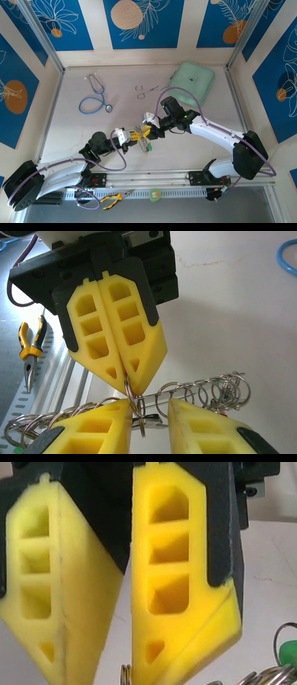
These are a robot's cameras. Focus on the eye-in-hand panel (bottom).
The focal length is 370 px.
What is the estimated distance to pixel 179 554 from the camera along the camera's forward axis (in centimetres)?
9.9

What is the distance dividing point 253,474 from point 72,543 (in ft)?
0.225

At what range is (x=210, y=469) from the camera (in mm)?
95

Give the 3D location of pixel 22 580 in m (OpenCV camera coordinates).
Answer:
(-0.037, 0.002, 0.105)

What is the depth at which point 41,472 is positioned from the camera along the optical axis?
0.112m

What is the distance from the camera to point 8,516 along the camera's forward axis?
0.361ft

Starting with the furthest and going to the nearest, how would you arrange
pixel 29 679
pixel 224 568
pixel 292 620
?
1. pixel 292 620
2. pixel 29 679
3. pixel 224 568

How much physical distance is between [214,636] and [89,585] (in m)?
0.046

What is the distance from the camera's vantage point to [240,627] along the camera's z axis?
98mm

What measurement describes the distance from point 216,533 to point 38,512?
5.3 centimetres

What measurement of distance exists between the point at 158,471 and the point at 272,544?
491 millimetres

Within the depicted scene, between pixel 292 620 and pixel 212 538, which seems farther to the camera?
pixel 292 620

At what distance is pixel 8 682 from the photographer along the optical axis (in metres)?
0.331

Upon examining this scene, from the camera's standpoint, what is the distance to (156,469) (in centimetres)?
9.9

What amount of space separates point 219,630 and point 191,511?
0.031 meters

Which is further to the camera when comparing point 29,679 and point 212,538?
point 29,679

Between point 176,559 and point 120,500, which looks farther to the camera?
point 120,500

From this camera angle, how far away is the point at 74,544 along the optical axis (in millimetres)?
112

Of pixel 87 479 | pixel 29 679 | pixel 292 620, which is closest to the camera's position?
pixel 87 479

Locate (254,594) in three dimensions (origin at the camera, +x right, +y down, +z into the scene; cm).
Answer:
(12.4, 2.4, 44.2)

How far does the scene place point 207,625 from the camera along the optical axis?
9.0 centimetres

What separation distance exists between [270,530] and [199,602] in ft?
1.789

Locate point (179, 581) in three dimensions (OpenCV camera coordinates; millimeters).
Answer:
(8, 2, 94)
